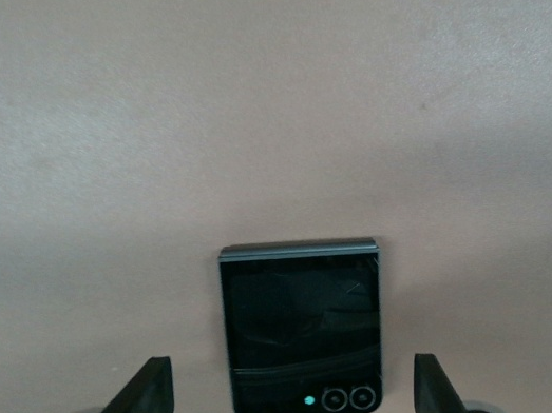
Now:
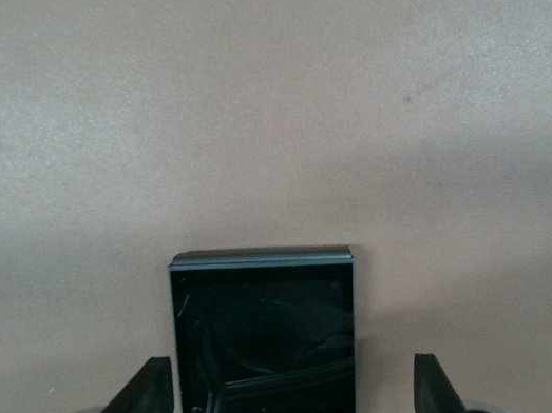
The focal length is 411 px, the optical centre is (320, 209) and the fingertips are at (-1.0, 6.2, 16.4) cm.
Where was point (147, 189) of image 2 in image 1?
[194, 191]
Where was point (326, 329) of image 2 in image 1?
[355, 310]
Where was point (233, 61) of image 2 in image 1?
[268, 76]
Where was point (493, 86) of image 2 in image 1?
[498, 93]
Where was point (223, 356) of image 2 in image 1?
[264, 336]
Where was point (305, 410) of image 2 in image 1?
[337, 381]
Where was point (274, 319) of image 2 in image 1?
[310, 302]
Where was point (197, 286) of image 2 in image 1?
[243, 274]
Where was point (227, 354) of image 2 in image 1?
[268, 334]
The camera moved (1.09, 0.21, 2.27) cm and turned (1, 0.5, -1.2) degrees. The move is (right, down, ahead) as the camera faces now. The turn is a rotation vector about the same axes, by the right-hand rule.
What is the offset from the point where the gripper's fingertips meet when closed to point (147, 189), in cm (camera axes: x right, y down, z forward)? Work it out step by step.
Same point in image 1: (194, 191)
Lens distortion: small
Corrected for the turn = (194, 191) rotated by (-1, -0.5, 1.2) degrees = (190, 195)
Disparity in x = 190 - 147 = 43 px
Pixels from centre = 190 - 320 = -130 px
Depth = (focal length * move right - pixels from centre * move ahead) / disparity = (411 * 1.09 - (-130) * 2.27) / 43 = (447.99 - (-295.1)) / 43 = 743.09 / 43 = 17.3 cm
Right of the camera = (x - centre x) * depth / focal length = (147 - 320) * 17.3 / 411 = -7.3 cm
Down from the camera = (y - centre y) * depth / focal length = (189 - 209) * 17.3 / 411 = -0.8 cm
Offset = (right, down, depth) - fingertips = (-7.3, -0.8, 17.3) - (-1.0, 6.2, 16.4) = (-6.3, -7.0, 0.9) cm
Between the fingers? no
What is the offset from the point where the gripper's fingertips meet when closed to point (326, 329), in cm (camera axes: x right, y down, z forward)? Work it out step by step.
Same point in image 1: (355, 310)
Lens distortion: small
Corrected for the turn = (355, 310) rotated by (-1, -0.5, 1.2) degrees = (349, 318)
Disparity in x = 349 - 326 = 23 px
Pixels from centre = 349 - 320 = 29 px
Depth = (focal length * move right - pixels from centre * move ahead) / disparity = (411 * 1.09 - 29 * 2.27) / 23 = (447.99 - 65.83) / 23 = 382.16 / 23 = 16.6 cm
Right of the camera = (x - centre x) * depth / focal length = (326 - 320) * 16.6 / 411 = 0.2 cm
Down from the camera = (y - centre y) * depth / focal length = (329 - 209) * 16.6 / 411 = 4.8 cm
Offset = (right, down, depth) - fingertips = (0.2, 4.8, 16.6) - (-1.0, 6.2, 16.4) = (1.2, -1.4, 0.2) cm
Between the fingers? maybe
